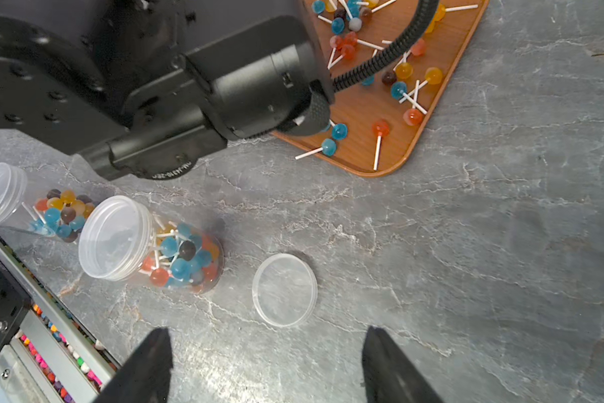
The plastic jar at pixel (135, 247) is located 16.6 cm from the end effector's fingertips.
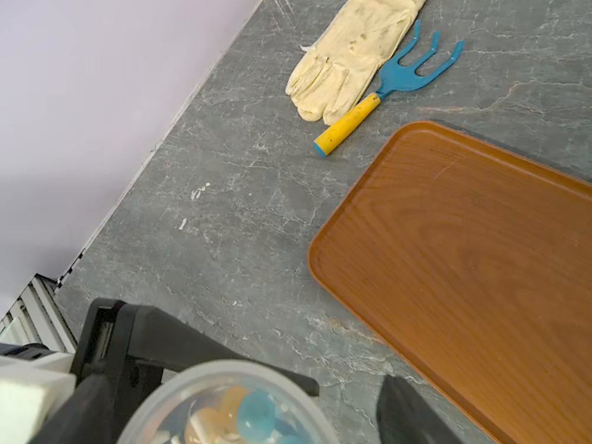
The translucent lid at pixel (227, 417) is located 1.3 cm from the end effector's fingertips.
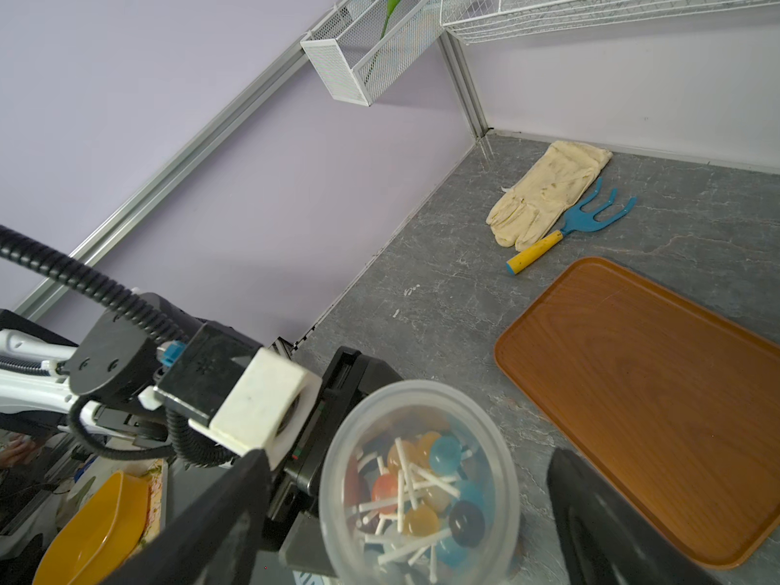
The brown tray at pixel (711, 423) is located 41.5 cm from the end effector's fingertips.
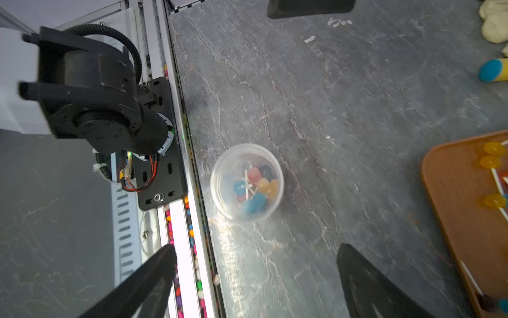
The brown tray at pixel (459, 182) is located 26.9 cm from the end effector's fingertips.
